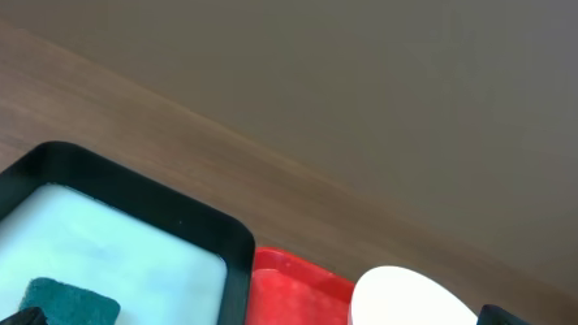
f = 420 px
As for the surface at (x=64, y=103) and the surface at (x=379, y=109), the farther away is the surface at (x=379, y=109).
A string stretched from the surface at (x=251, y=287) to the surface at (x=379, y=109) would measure 13.3 inches.
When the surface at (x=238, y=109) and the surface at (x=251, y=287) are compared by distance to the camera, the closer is the surface at (x=251, y=287).
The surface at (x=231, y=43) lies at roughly 22.0 inches from the camera.
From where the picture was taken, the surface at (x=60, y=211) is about 12.5 inches away.
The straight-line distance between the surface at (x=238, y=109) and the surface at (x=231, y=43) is 3.6 inches.
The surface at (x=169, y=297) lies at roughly 12.0 inches from the camera.
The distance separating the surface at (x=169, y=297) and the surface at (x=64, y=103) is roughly 10.7 inches.
